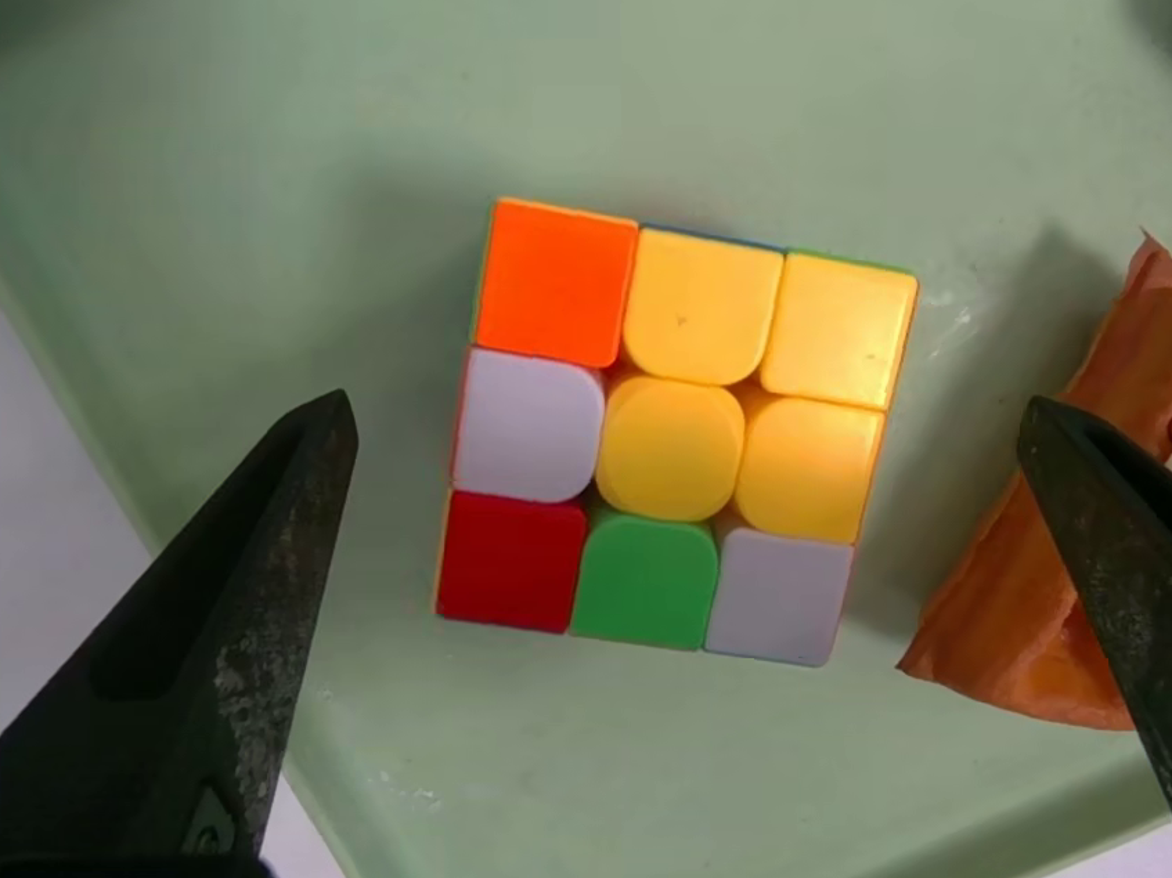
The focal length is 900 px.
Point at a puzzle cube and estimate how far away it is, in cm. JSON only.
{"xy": [675, 433], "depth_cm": 11.6}
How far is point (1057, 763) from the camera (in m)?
0.195
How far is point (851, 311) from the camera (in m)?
0.114
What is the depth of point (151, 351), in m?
0.164
